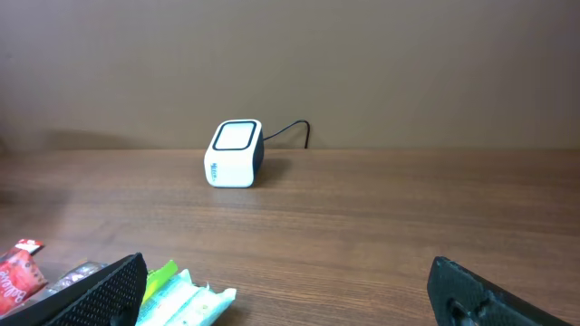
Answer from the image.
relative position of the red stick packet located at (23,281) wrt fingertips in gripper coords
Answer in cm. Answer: left: 29.7, down: 18.6, forward: 16.8
